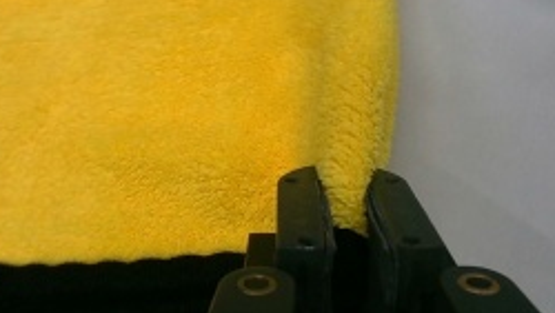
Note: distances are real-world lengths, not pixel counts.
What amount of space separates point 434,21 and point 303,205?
0.338ft

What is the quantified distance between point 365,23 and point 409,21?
4.5 centimetres

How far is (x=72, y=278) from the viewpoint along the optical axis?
4.09 inches

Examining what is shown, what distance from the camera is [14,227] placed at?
118 mm

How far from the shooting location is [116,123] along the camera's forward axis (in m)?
0.132

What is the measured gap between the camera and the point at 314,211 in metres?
0.083

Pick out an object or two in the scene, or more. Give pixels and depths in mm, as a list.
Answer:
- cloth (101, 85): 145 mm

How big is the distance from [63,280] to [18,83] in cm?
7.8

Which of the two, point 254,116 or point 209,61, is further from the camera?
point 209,61

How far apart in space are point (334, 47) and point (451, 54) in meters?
0.051

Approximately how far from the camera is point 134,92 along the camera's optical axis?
0.140 m

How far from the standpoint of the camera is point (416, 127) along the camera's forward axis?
0.464 ft

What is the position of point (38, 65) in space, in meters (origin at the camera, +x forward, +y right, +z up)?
(0.158, -0.076, 0.029)

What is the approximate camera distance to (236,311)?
6.2 cm

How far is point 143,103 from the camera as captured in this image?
0.136 meters

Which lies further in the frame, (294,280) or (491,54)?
(491,54)

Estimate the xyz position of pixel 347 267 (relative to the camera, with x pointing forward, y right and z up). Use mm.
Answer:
(89, 13, -21)

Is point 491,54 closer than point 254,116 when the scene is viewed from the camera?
No
